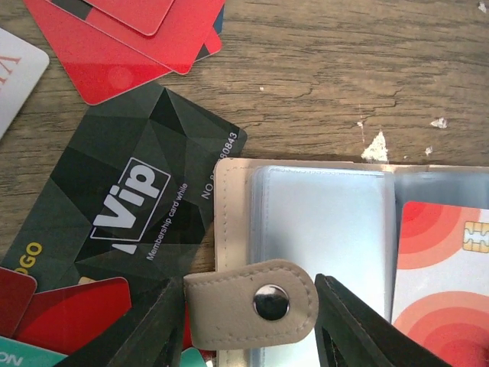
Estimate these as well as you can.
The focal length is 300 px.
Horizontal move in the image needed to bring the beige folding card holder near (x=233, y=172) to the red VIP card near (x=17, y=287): left.
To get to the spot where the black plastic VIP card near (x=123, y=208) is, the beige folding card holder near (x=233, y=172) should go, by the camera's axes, 3.7 cm to the left, 1.3 cm down and 1.0 cm back.
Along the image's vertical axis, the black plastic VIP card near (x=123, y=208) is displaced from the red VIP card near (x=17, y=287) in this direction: up.
